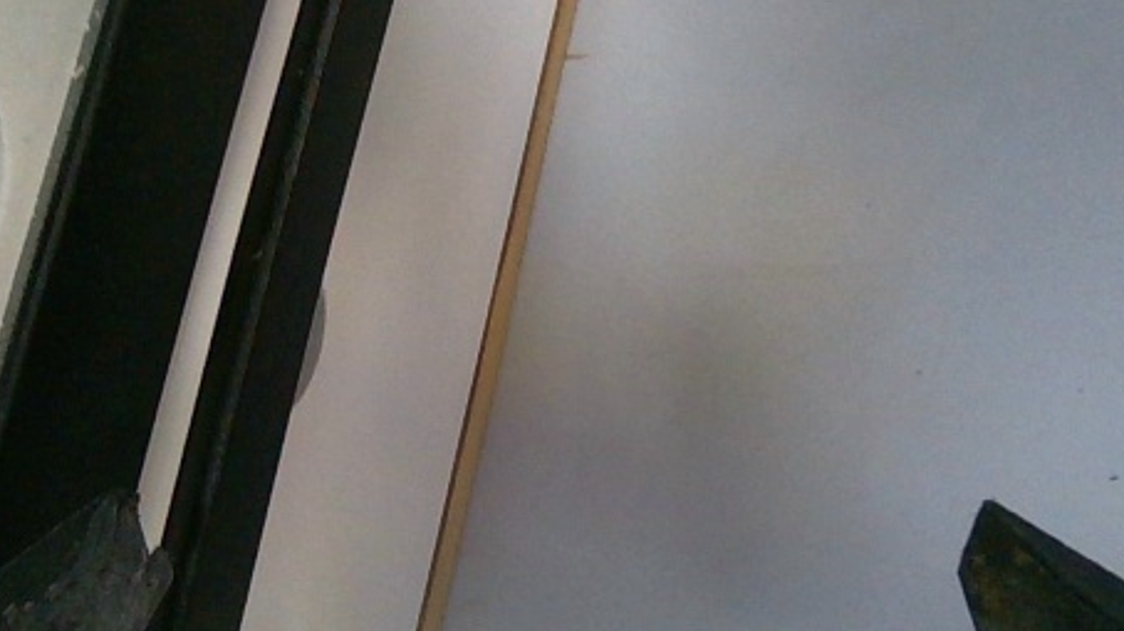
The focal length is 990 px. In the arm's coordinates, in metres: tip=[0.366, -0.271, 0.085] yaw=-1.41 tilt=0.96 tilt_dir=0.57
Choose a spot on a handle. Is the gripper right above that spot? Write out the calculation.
Handle: at (251, 236)
Where the gripper would land: (812, 623)
Offset right in the image ≈ -0.038 m
Offset up in the image ≈ 0.039 m
Image right, in the arm's axes = (cos(yaw), sin(yaw)) = (cos(-1.41), sin(-1.41)) = (0.160, -0.987)
Image up, in the arm's axes = (-sin(yaw), cos(yaw)) = (0.987, 0.160)
Move = offset right * image right + offset up * image up = -0.038 * (0.160, -0.987) + 0.039 * (0.987, 0.160) = (0.032, 0.044) m
Goal = tip + move = (0.366, -0.271) + (0.032, 0.044) = (0.398, -0.227) m
Length of the move = sqrt(0.032^2 + 0.044^2) = 0.054 m
Lined up (within 0.02 m)? 0.054 >= 0.02, so no
